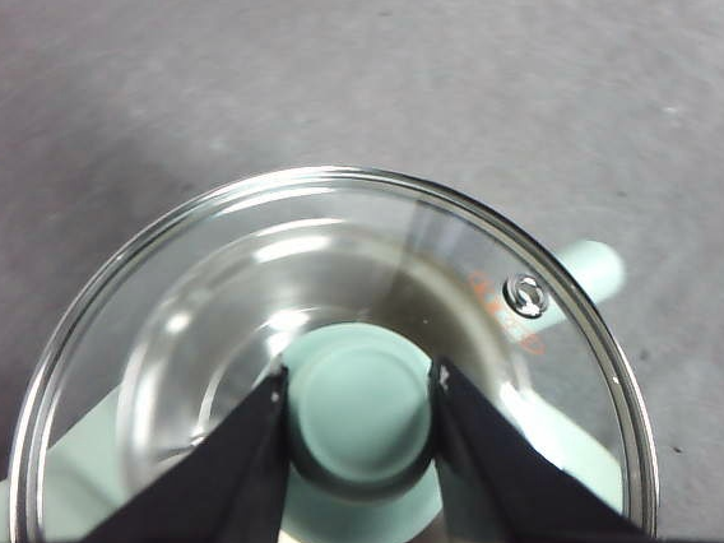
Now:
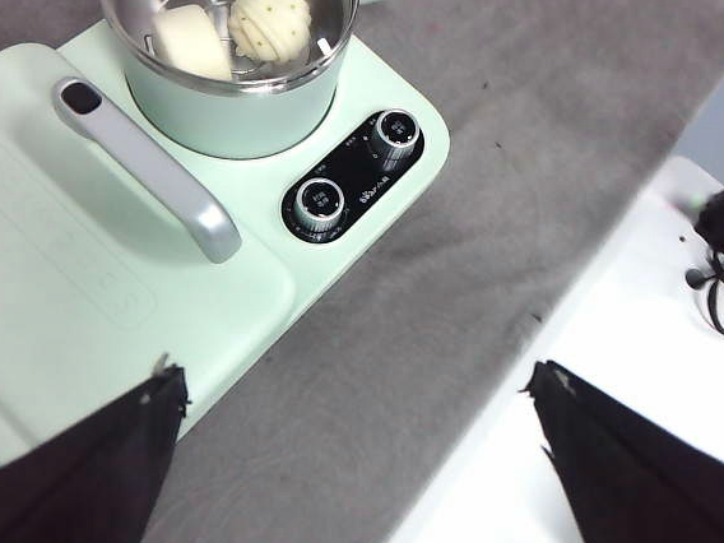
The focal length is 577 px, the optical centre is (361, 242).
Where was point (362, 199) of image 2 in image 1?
out of view
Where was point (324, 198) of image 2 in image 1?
out of view
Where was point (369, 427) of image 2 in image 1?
out of view
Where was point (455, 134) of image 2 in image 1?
hidden
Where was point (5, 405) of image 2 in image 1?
out of view
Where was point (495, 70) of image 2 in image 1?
[653, 329]
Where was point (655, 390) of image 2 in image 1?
out of view
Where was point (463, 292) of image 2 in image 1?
out of view
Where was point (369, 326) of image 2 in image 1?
out of view
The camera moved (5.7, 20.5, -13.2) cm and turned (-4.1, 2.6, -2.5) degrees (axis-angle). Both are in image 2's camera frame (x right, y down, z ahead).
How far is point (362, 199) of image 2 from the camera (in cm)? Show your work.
Match in image 1: out of view, so can't triangulate
Estimated depth ≈ 41.8 cm
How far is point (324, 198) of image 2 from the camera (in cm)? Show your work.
Match in image 1: out of view, so can't triangulate
Estimated depth ≈ 39.5 cm
